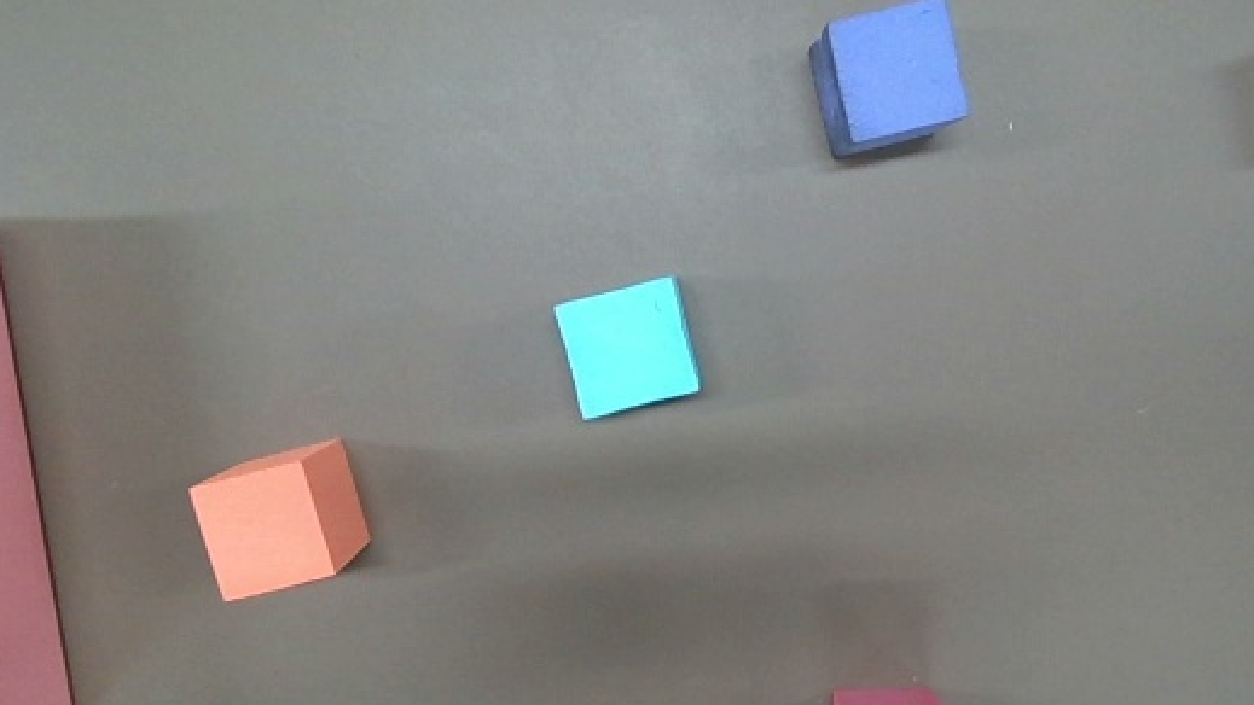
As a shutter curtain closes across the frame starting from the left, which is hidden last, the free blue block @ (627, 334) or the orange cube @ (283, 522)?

the free blue block

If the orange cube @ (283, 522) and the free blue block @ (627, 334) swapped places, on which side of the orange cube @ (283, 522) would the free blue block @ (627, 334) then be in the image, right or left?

left

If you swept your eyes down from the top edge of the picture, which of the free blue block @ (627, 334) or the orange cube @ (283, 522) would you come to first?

the free blue block

